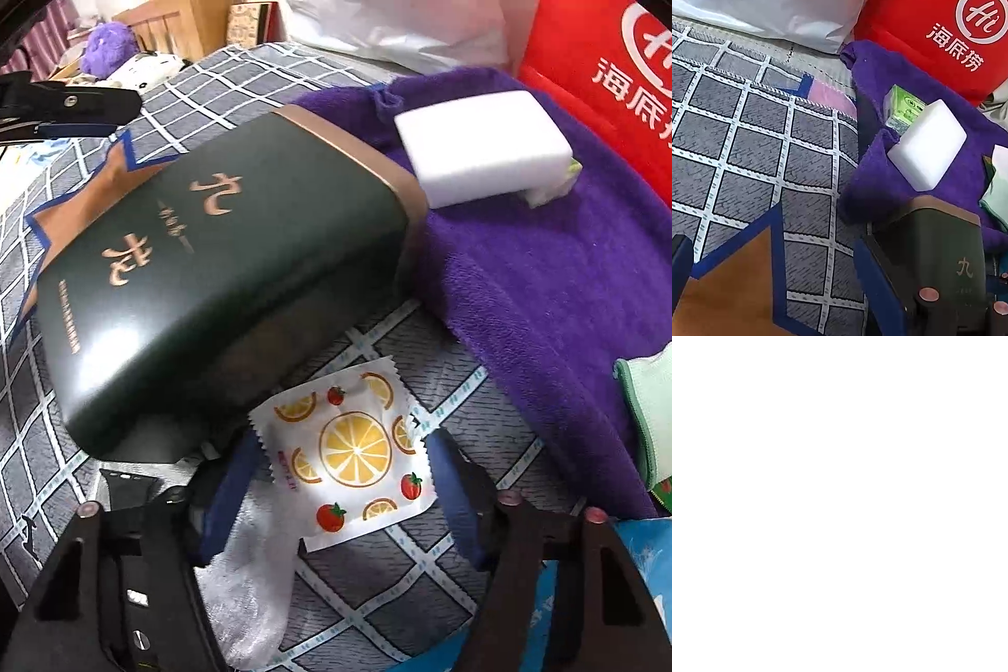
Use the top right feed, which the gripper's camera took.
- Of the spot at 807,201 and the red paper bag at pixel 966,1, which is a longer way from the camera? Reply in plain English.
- The red paper bag at pixel 966,1, by depth.
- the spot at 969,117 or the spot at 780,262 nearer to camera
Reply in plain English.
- The spot at 780,262, by the look of it.
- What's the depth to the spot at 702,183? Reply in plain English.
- 163 mm from the camera.
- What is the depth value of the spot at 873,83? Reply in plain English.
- It's 261 mm away.
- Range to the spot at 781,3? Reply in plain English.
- The depth is 211 mm.
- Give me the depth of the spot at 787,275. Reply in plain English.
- It's about 160 mm away.
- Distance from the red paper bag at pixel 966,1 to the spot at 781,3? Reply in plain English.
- 229 mm
